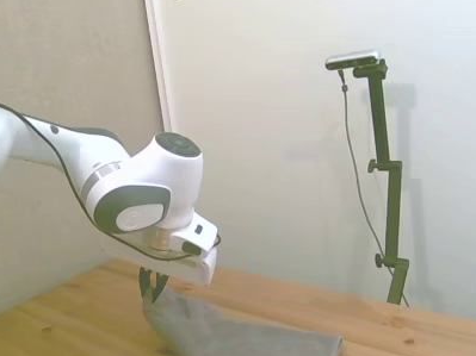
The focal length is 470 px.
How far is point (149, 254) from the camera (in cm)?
78.5
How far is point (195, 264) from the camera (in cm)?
77.4
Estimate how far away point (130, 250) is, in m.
0.792
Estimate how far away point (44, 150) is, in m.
0.645
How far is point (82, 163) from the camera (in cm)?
66.3
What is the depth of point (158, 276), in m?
0.819
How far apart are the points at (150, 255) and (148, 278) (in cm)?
6.3
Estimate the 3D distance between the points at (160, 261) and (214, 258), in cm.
9.2
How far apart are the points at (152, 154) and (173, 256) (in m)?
0.206
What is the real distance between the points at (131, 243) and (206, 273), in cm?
13.6
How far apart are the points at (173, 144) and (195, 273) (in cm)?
23.9
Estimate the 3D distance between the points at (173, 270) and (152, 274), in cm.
5.0
